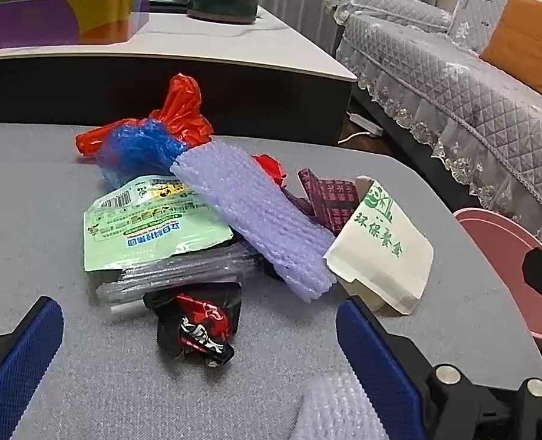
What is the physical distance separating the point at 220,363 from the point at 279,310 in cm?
7.1

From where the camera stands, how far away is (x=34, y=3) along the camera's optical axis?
1.037ft

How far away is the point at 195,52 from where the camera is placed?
39.6cm

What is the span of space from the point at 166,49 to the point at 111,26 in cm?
7.9

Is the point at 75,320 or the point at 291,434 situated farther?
the point at 75,320

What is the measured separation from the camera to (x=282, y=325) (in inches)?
9.73

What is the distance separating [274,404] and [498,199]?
2.590ft

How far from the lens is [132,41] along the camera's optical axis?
40.2 cm

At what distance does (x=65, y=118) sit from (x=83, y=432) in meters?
0.373

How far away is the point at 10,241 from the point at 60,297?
0.253 feet

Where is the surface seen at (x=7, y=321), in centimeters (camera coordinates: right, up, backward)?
(-17.0, -7.2, -18.7)

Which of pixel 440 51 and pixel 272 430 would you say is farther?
pixel 440 51

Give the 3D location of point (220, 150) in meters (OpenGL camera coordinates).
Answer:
(-0.039, 0.053, -0.274)

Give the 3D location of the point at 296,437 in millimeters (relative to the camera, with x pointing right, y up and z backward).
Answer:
(20, -124, -180)

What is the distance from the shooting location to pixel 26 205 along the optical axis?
27.3cm

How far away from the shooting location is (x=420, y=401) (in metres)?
0.069

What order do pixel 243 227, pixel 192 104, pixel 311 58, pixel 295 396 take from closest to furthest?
1. pixel 295 396
2. pixel 243 227
3. pixel 192 104
4. pixel 311 58

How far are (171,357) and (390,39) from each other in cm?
136.7

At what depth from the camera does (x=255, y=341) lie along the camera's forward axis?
23.2 centimetres

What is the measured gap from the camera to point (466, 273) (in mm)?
327

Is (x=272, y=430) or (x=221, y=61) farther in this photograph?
(x=221, y=61)

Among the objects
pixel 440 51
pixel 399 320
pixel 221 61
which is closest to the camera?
pixel 399 320

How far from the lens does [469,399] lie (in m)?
0.065
